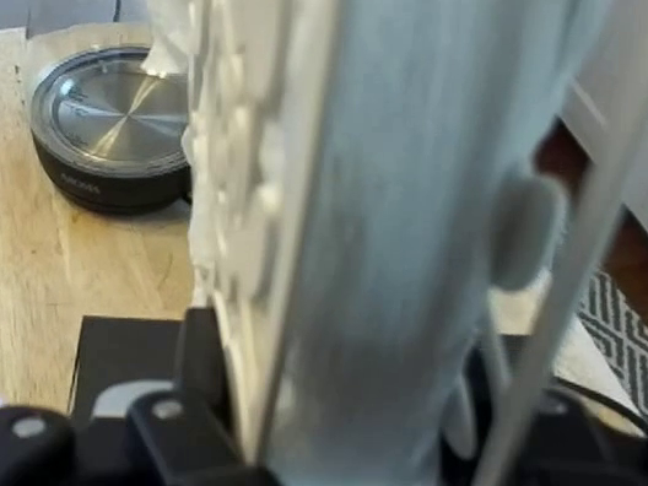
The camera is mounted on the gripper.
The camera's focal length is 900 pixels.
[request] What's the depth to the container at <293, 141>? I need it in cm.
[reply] about 10.3 cm
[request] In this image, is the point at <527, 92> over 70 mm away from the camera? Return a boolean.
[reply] true
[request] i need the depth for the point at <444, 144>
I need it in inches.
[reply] about 4.0 in
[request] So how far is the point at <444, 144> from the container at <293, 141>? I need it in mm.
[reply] about 16 mm
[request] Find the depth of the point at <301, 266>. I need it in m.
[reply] about 0.110 m
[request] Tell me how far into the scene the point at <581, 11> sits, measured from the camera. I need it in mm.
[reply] about 96 mm
